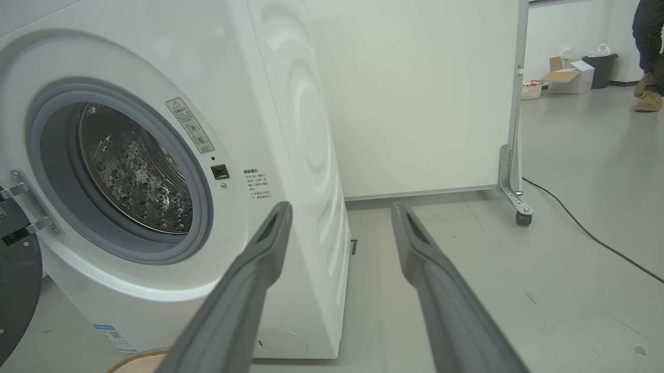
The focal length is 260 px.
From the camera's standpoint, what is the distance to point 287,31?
1.377ft

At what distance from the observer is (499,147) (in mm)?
871

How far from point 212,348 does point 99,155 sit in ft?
1.957

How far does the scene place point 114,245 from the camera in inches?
18.83

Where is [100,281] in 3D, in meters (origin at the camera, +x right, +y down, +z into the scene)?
(-0.466, 0.155, 0.499)

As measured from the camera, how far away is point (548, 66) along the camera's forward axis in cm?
268.2

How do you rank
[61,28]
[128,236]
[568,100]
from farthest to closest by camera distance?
[568,100]
[128,236]
[61,28]

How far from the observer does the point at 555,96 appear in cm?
235.5

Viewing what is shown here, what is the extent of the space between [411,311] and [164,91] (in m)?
0.664

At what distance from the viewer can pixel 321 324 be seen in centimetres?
48.5

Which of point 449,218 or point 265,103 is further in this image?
point 449,218

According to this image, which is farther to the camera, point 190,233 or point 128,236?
point 128,236

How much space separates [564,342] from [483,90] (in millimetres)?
714

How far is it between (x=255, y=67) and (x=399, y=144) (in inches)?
27.33

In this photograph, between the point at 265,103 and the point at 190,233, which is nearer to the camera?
the point at 265,103

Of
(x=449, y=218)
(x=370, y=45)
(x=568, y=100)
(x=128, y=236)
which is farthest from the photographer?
(x=568, y=100)

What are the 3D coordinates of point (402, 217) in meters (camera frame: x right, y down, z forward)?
(0.029, 0.005, 0.105)

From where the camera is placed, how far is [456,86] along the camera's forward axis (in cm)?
80.0

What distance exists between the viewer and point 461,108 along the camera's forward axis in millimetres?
827

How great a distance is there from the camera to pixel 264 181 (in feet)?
1.140

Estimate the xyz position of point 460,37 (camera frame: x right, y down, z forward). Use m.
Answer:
(0.385, -0.497, 0.734)

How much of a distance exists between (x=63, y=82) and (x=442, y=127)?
0.925 meters

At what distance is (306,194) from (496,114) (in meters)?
0.756
